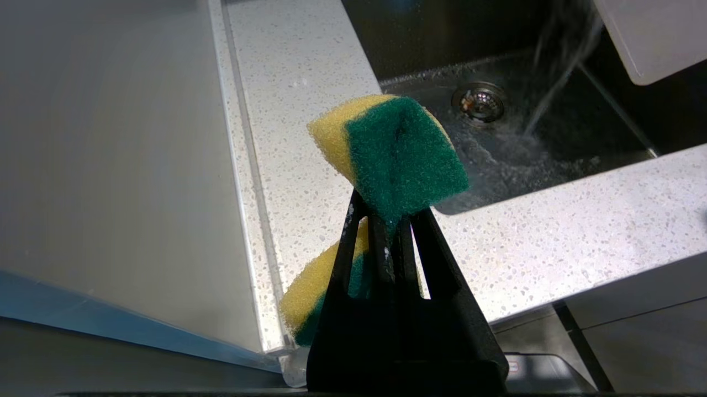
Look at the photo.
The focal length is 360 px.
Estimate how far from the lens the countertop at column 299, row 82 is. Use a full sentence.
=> Relative to the camera, the countertop at column 299, row 82 sits at a depth of 42.8 centimetres.
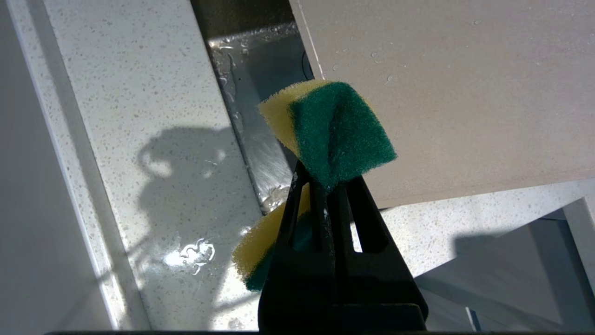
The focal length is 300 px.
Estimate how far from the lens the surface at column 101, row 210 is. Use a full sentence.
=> Relative to the camera, the surface at column 101, row 210 sits at a depth of 31.0 centimetres.
